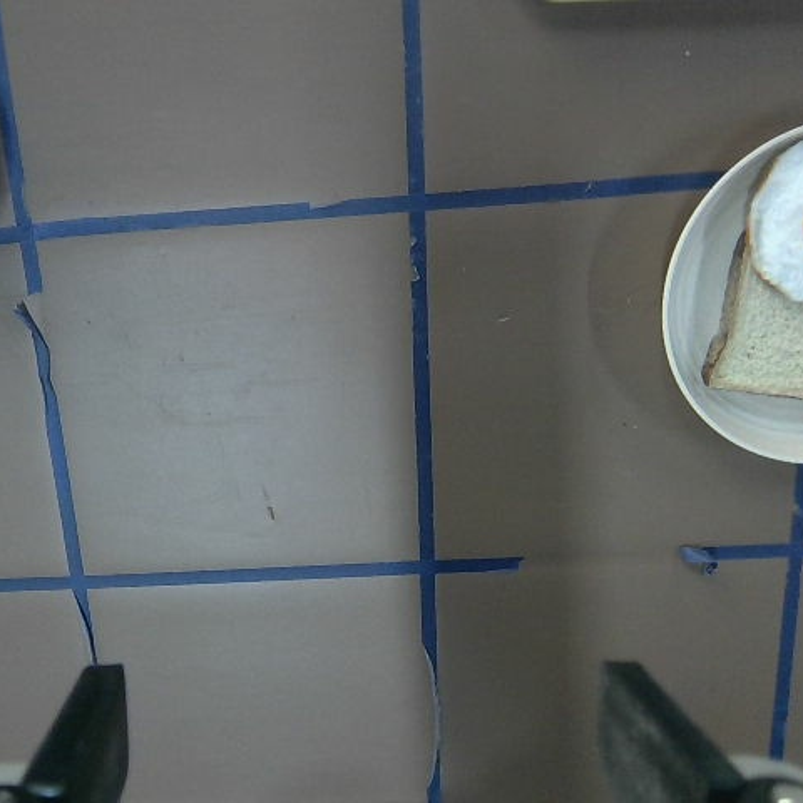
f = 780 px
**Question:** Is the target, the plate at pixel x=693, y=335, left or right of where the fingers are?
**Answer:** Right

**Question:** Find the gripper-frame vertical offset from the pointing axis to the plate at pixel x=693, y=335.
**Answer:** 0.064 metres up

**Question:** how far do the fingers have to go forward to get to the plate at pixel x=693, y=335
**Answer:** ~0.313 metres

